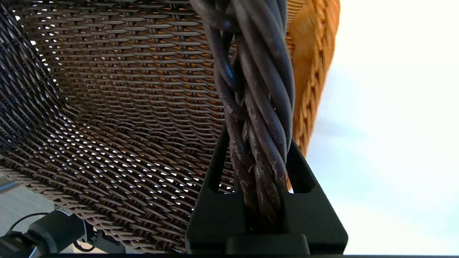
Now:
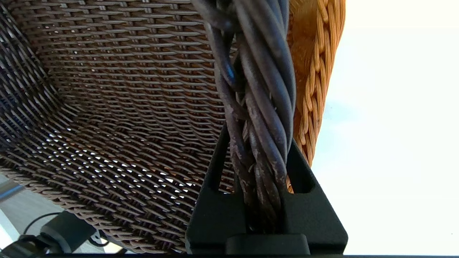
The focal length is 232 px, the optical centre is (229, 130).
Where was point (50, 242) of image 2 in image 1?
[36, 240]
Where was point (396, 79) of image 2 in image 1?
[377, 106]
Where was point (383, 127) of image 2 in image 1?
[365, 147]
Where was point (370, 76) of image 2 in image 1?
[355, 102]
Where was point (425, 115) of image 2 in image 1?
[400, 140]
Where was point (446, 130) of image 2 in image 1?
[418, 153]
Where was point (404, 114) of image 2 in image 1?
[383, 137]
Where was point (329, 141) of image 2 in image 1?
[318, 157]
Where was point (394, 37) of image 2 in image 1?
[376, 71]
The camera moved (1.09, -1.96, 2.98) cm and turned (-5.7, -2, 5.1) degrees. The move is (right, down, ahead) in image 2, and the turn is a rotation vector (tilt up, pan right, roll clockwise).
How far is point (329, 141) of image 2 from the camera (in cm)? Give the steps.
In image 1: (318, 157)
Lens distortion: small
Without the rotation = (318, 157) rotated by (5.7, 2, -5.1) degrees = (328, 126)
Disparity in y = 126 - 141 = -15 px
Pixels from centre = 126 - 130 = -4 px
Depth = (focal length × move down - pixels from centre × move ahead) / disparity = (232 × (-1.96) - (-4) × 2.98) / (-15) = (-454.72 - (-11.92)) / (-15) = -442.8 / (-15) = 29.5 cm
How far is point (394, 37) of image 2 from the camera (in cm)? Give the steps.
In image 1: (376, 71)
Lens distortion: small
Without the rotation = (376, 71) rotated by (5.7, 2, -5.1) degrees = (386, 30)
Disparity in x = 386 - 394 = -8 px, too small to triangulate
Estimated depth ≈ 23.1 cm
